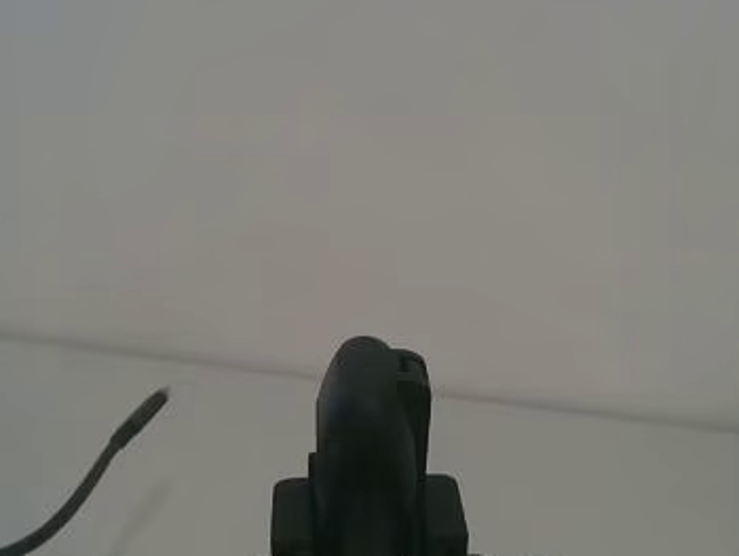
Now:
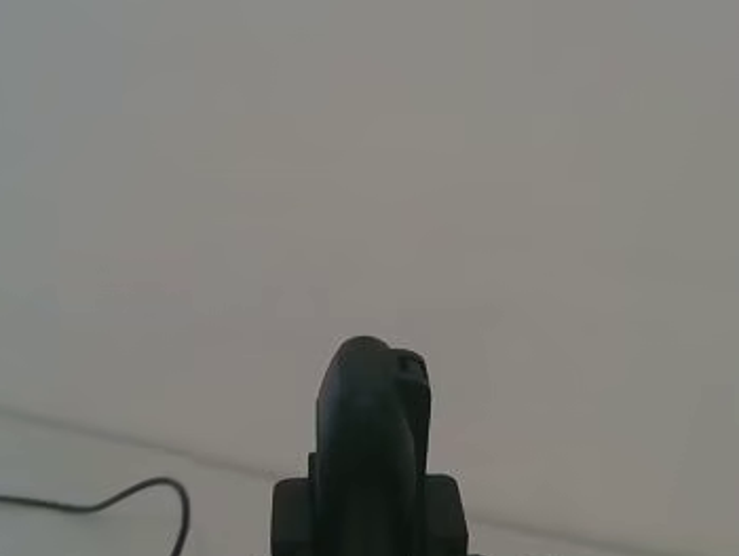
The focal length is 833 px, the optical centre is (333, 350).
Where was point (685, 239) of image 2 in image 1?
[418, 96]
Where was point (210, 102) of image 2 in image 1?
out of view
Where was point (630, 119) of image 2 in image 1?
out of view
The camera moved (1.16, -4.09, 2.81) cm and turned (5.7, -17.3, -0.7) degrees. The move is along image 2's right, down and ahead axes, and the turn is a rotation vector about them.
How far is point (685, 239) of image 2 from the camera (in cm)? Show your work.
Match in image 1: (418, 96)
Lens distortion: small
With the camera's turn undone = (418, 96) rotated by (-5.7, 17.3, 0.7) degrees = (686, 171)
Shift in y = 171 - 239 = -68 px
Pixels from centre = 171 - 350 = -179 px
Depth = (focal length * move down - pixels from centre * move ahead) / shift = (833 * (-4.09) - (-179) * 2.81) / (-68) = (-3406.97 - (-502.99)) / (-68) = -2903.98 / (-68) = 42.7 cm
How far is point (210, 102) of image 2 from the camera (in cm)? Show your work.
Match in image 1: out of view, so can't triangulate
Estimated depth ≈ 53.3 cm
